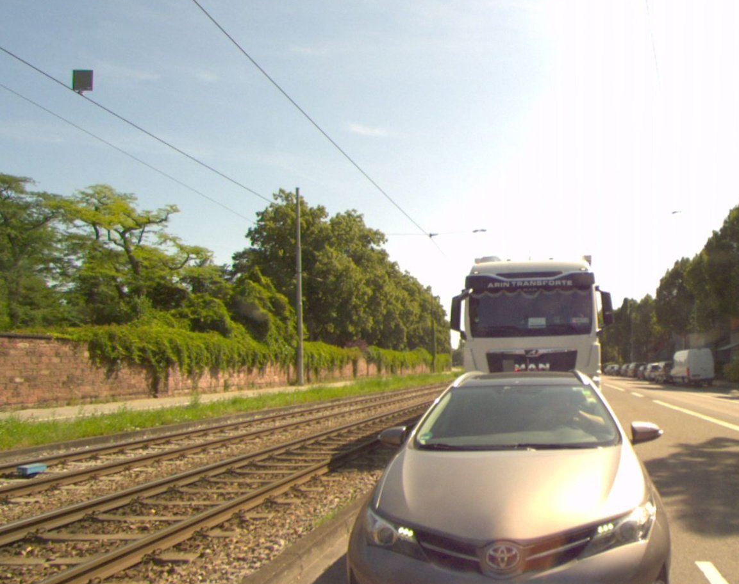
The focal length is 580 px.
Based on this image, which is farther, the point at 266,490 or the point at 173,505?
the point at 266,490

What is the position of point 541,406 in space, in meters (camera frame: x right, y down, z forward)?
(1.29, 0.85, 4.22)

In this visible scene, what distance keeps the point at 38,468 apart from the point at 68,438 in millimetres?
2234

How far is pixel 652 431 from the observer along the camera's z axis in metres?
11.9

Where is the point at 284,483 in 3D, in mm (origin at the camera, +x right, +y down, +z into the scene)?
(-1138, 2778, 8923)

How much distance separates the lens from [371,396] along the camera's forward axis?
28547 mm

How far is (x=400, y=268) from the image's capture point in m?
80.7

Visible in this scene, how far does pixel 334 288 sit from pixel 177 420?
118ft

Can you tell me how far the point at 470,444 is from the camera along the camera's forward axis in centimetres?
485

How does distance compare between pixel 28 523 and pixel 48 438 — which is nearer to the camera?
pixel 28 523

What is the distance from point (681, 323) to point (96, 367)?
51919 millimetres

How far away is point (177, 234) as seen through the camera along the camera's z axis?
152ft

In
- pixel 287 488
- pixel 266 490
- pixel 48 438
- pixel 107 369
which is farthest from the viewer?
pixel 107 369

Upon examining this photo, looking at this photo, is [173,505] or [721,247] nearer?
[173,505]

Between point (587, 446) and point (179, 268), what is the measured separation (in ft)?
150

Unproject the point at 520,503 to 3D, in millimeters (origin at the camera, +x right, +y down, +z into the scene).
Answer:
(799, 1133, 2971)

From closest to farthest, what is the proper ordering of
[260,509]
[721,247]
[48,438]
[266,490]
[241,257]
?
[260,509] < [266,490] < [48,438] < [721,247] < [241,257]

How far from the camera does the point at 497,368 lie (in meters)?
9.83

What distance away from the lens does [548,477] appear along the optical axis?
10.8 ft

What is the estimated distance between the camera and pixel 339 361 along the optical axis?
4435 centimetres

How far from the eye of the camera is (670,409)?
16494 mm

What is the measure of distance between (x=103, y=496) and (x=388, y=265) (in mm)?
60023

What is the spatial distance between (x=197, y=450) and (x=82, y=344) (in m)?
9.95
